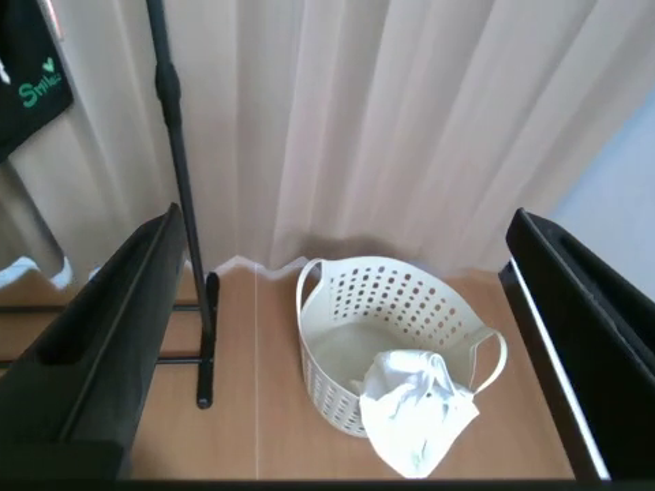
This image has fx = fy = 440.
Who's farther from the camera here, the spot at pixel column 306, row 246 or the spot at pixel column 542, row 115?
The spot at pixel column 306, row 246 is deeper.

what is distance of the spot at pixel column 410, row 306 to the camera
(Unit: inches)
Its depth is about 48.1 inches.

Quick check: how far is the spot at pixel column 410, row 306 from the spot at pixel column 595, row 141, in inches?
~24.4 inches

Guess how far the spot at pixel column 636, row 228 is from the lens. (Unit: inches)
Depth: 40.6 inches.

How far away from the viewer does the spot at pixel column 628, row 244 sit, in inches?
Depth: 41.5 inches.

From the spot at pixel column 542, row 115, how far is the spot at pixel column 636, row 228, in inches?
Roughly 13.5 inches in a straight line.

